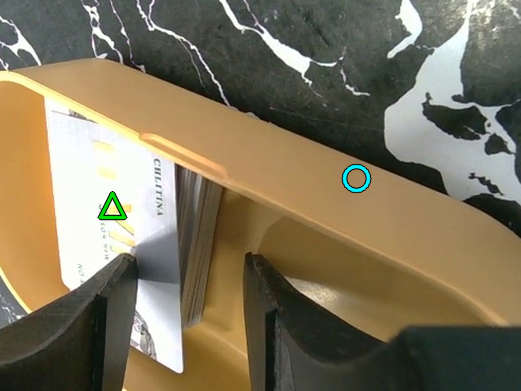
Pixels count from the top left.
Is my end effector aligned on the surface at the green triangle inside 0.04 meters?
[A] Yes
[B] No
[A] Yes

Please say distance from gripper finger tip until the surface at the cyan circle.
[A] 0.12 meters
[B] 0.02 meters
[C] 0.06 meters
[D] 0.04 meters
[C] 0.06 meters

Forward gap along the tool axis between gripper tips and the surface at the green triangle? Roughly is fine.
0.01 meters

